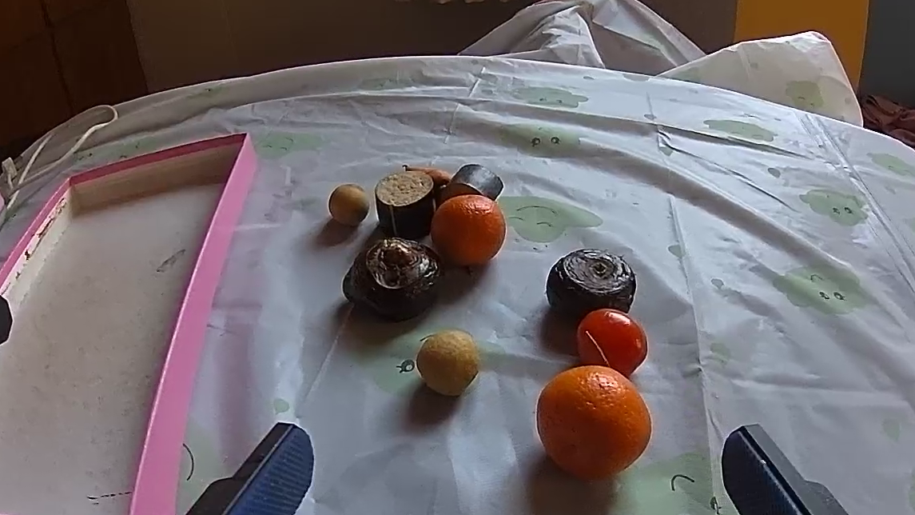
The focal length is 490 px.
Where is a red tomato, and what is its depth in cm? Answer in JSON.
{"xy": [610, 339], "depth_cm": 19.9}
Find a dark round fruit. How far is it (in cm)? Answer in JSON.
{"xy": [589, 277], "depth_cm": 22.6}
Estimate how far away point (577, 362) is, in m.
0.215
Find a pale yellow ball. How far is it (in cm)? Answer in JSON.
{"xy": [447, 361], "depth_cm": 19.1}
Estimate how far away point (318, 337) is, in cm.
22.2
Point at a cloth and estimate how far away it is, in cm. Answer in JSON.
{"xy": [909, 126], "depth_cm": 88.7}
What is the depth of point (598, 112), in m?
0.411
